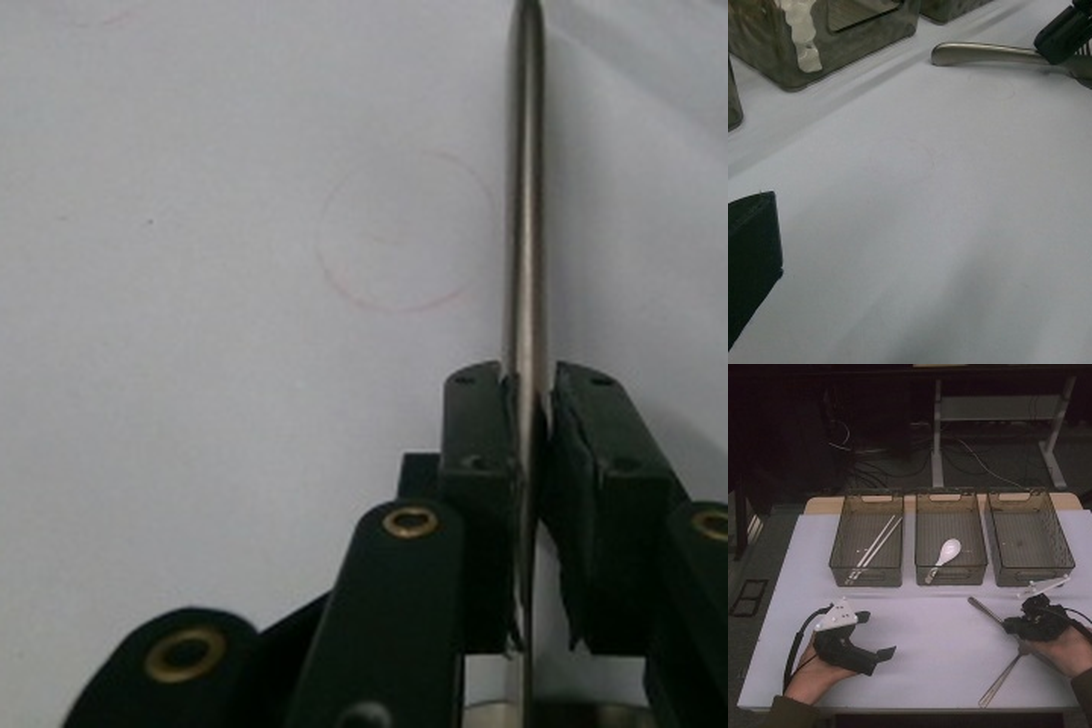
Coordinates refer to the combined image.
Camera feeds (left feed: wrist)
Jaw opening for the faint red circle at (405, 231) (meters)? 0.038 m
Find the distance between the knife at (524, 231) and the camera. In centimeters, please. 9.9 cm
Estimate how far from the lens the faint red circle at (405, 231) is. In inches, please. 5.6 in
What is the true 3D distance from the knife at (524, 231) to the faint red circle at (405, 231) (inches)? 1.9 in
